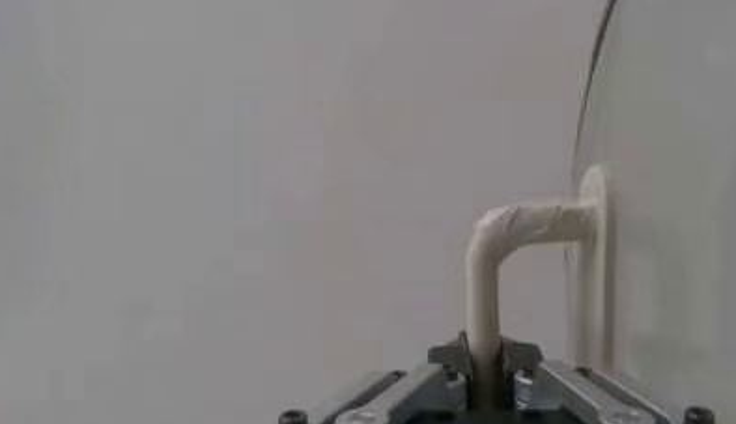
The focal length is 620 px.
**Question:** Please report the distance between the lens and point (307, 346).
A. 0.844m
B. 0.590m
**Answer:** B

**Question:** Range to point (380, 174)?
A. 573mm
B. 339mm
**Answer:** A

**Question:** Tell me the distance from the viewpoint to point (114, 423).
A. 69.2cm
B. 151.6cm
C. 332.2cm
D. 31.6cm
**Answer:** A

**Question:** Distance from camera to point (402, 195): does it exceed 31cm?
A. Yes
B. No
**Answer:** A

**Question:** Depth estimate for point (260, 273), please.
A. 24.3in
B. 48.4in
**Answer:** A

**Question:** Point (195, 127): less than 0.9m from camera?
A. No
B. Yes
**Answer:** B

